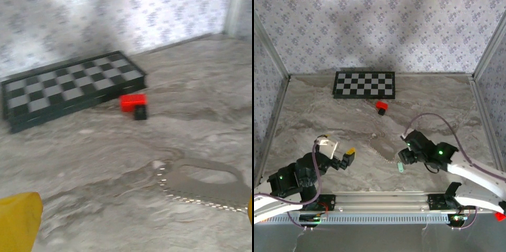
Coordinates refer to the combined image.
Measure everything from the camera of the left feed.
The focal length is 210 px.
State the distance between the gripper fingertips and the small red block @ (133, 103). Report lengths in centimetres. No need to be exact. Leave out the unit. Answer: 40
